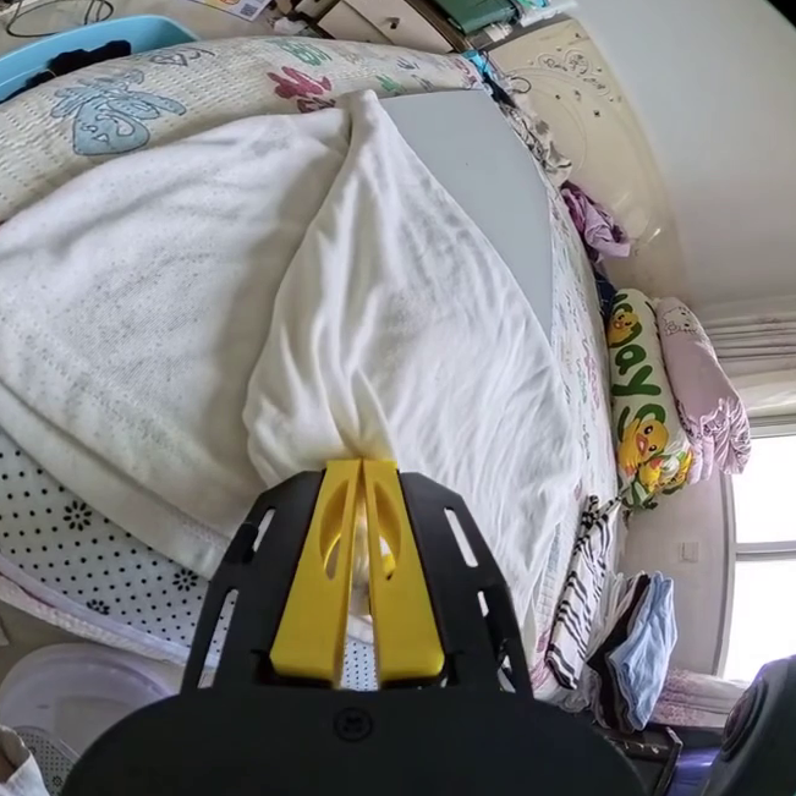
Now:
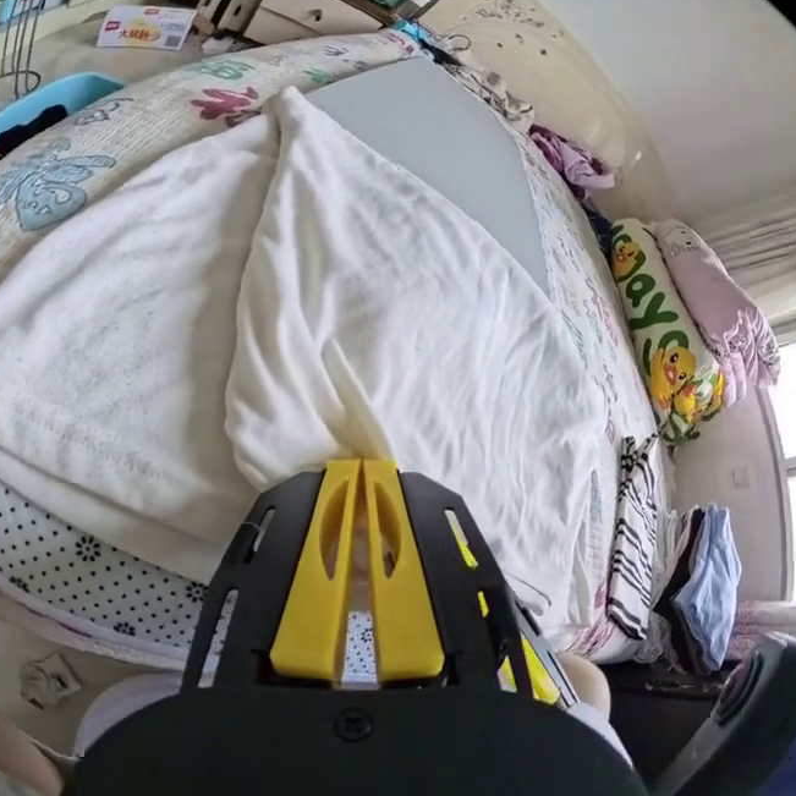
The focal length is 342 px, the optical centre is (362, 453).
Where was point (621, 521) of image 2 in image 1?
[573, 574]
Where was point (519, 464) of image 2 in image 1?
[499, 504]
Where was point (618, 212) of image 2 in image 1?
[625, 281]
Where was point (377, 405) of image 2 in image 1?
[391, 424]
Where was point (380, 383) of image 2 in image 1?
[399, 404]
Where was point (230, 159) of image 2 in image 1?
[301, 143]
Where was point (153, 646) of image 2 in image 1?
[123, 628]
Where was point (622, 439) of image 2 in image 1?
[587, 497]
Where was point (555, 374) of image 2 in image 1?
[546, 426]
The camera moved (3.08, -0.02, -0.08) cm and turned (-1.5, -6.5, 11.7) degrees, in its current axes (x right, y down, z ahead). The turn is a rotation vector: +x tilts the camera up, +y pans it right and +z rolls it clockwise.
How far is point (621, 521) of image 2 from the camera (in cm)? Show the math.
Match in image 1: (573, 574)
Lens distortion: too large to triangulate
Depth by eye ≈ 58.0 cm
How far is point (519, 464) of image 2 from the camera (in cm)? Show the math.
Match in image 1: (499, 504)
Lens distortion: too large to triangulate
Depth by eye ≈ 32.4 cm
